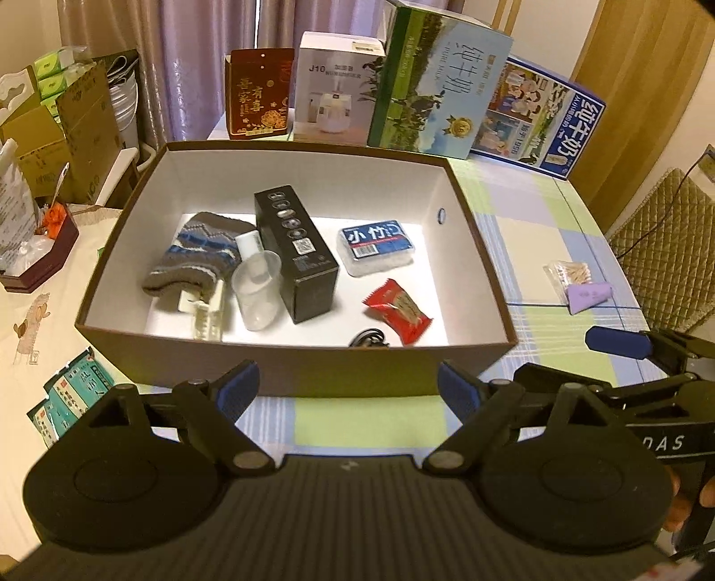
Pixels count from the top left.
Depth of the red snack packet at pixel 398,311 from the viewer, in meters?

0.342 m

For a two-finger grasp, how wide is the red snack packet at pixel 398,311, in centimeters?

3.7 cm

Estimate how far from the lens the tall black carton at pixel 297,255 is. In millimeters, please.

298 mm

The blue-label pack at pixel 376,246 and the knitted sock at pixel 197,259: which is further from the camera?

the blue-label pack

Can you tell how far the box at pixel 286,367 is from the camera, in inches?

9.1 in

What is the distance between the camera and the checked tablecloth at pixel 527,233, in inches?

19.8 in

